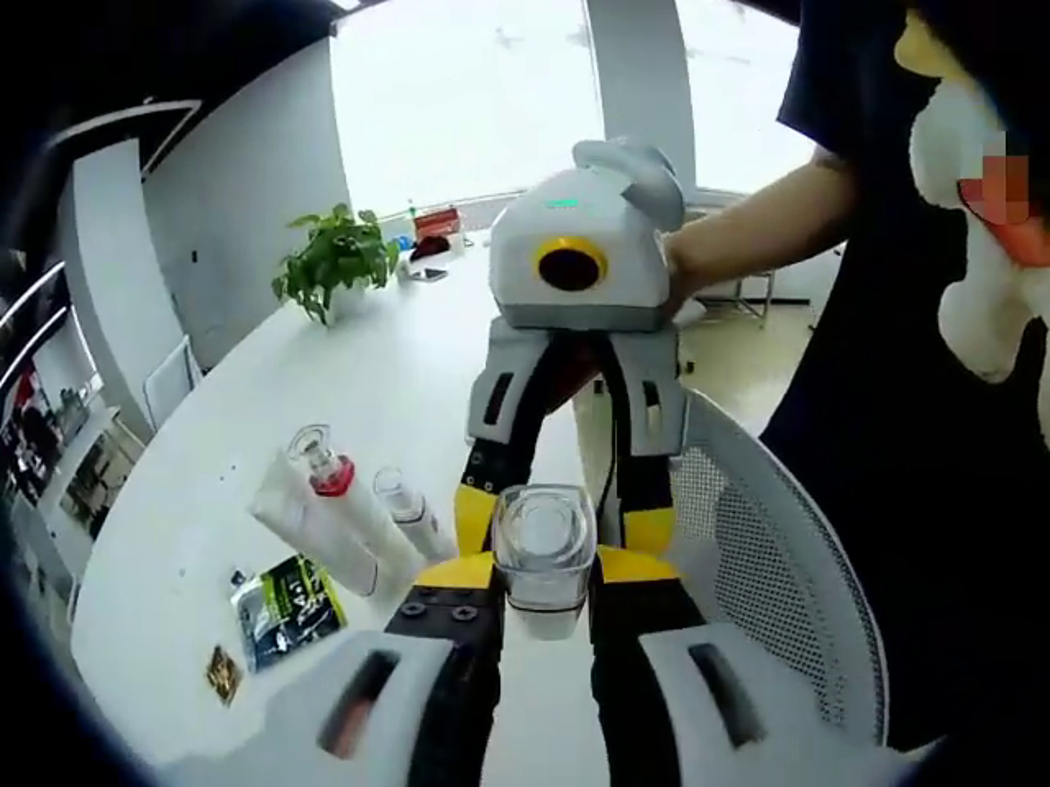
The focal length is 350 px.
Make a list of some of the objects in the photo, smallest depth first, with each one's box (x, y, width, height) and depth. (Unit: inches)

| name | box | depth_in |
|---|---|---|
| white bottle | [249, 451, 128, 146] | 7.2 |
| white bottle | [290, 425, 133, 159] | 9.7 |
| white bottle | [372, 467, 86, 97] | 10.3 |
| green potted plant | [272, 203, 127, 122] | 30.6 |
| red box | [413, 207, 48, 32] | 57.9 |

